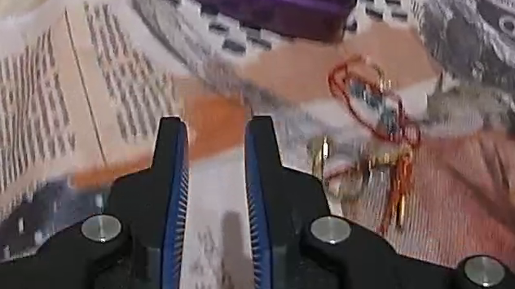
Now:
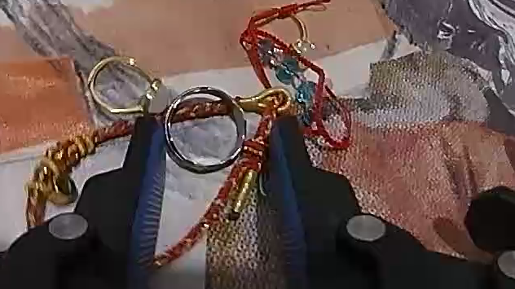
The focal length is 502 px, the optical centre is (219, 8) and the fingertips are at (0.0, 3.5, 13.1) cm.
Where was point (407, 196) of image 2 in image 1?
[457, 179]
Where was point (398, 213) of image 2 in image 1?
[450, 191]
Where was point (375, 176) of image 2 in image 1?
[435, 166]
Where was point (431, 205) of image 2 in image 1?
[473, 184]
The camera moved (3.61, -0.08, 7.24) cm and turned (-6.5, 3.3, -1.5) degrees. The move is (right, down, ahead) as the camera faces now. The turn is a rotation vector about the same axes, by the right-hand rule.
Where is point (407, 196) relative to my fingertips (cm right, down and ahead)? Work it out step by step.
Match in image 1: (457, 179)
Lens distortion: too large to triangulate
Depth by eye: about 12.8 cm
Right of the camera: about 5.3 cm
Down from the camera: about 5.4 cm
From the fingertips = (right, down, depth) - fingertips = (5.3, 5.4, 12.8) - (0.0, 3.5, 13.1) = (5.3, 1.9, -0.3) cm
Between the fingers? no
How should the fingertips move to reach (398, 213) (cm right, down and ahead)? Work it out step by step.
Match in image 1: (450, 191)
Lens distortion: too large to triangulate
Depth by eye: about 12.0 cm
Right of the camera: about 4.8 cm
Down from the camera: about 5.5 cm
From the fingertips = (right, down, depth) - fingertips = (4.8, 5.5, 12.0) - (0.0, 3.5, 13.1) = (4.8, 2.0, -1.1) cm
Between the fingers? maybe
